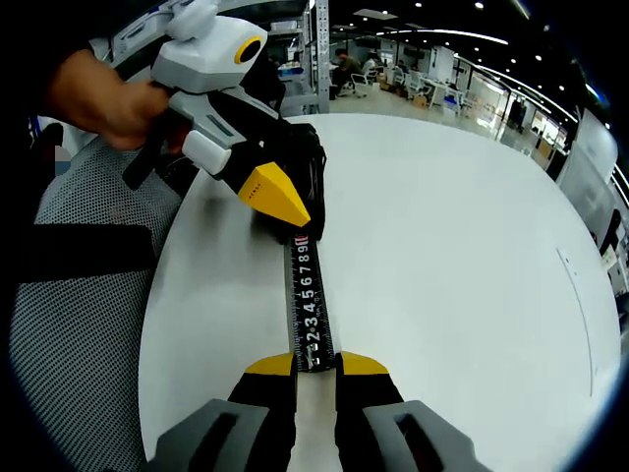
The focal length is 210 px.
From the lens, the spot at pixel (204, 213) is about 0.21 m away.
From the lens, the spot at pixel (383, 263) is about 0.17 m away.
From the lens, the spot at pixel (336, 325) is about 0.14 m away.
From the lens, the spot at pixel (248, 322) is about 0.14 m away.
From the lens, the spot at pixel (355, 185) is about 0.23 m away.
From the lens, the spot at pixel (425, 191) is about 0.22 m away.
